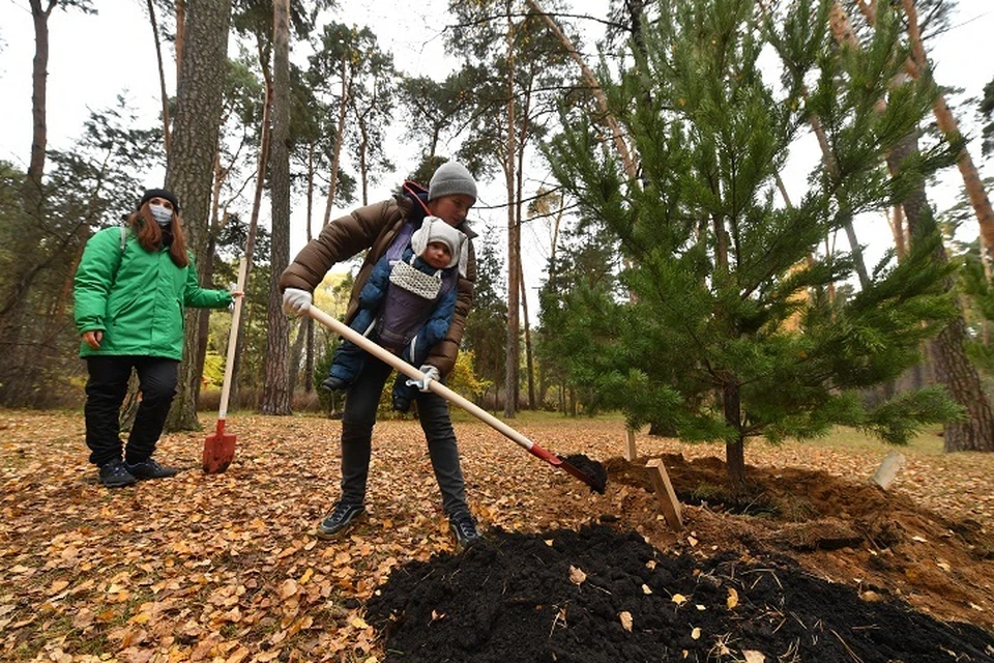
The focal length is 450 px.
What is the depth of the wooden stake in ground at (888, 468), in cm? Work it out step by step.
Opposite edges: (900, 452), (878, 486)
True span ≈ 26.2 cm
Span in pixels = √((900 - 878)² + (486 - 452)²) = 40 px
Distance from the camera = focal length · true span / span in pixels = 450 · 26.2 / 40 = 294.8 cm
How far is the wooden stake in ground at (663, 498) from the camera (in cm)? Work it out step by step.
Opposite edges: (652, 458), (679, 531)
True span ≈ 35.1 cm
Span in pixels = √((679 - 652)² + (531 - 458)²) = 78 px
Distance from the camera = focal length · true span / span in pixels = 450 · 35.1 / 78 = 202.5 cm
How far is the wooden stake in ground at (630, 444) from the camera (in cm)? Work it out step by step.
Opposite edges: (629, 428), (631, 461)
True span ≈ 23.8 cm
Span in pixels = √((631 - 629)² + (461 - 428)²) = 33 px
Distance from the camera = focal length · true span / span in pixels = 450 · 23.8 / 33 = 324.5 cm
